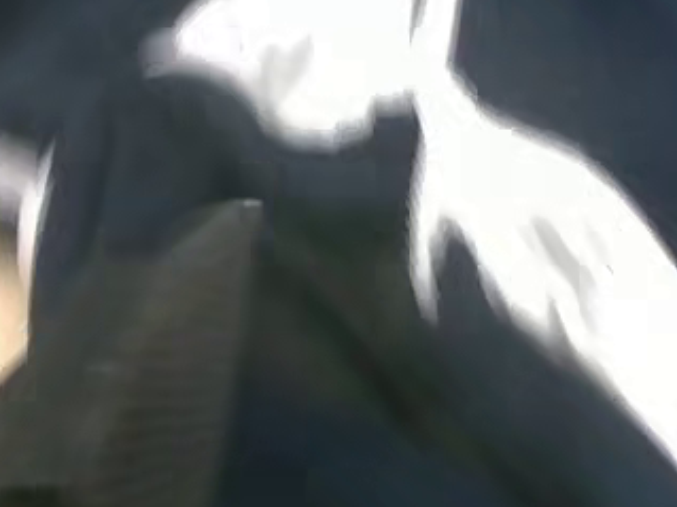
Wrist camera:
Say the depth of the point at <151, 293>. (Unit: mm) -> 77
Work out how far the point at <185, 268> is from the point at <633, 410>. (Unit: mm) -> 103
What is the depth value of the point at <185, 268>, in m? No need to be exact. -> 0.08
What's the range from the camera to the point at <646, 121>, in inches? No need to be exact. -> 7
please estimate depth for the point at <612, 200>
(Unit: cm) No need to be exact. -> 18
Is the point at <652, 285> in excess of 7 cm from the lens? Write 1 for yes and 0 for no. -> 1
